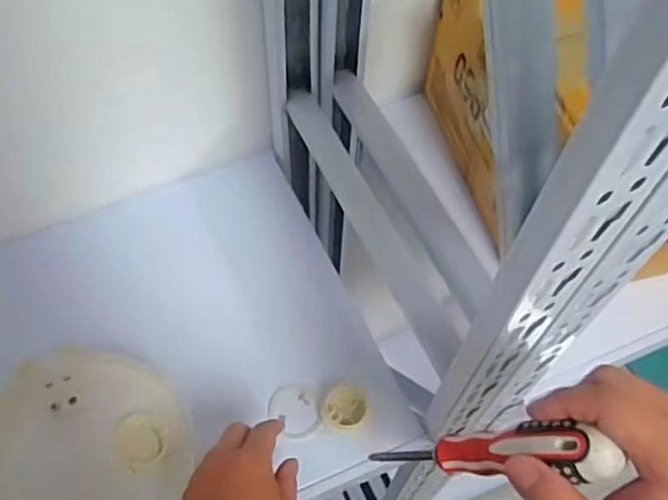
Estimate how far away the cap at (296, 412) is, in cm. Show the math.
Edges: (293, 384), (293, 439)
Actual size across the view: about 5.6 cm
Size in the image = 439 - 384 = 55 px
Focal length: about 640 px
Depth = focal length * actual size / size in the image = 640 * 5.6 / 55 = 65.2 cm
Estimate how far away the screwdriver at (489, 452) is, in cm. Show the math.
Edges: (372, 454), (618, 475)
Actual size across the view: about 14.6 cm
Size in the image = sqrt((618 - 372)^2 + (475 - 454)^2) = 247 px
Depth = focal length * actual size / size in the image = 640 * 14.6 / 247 = 37.8 cm
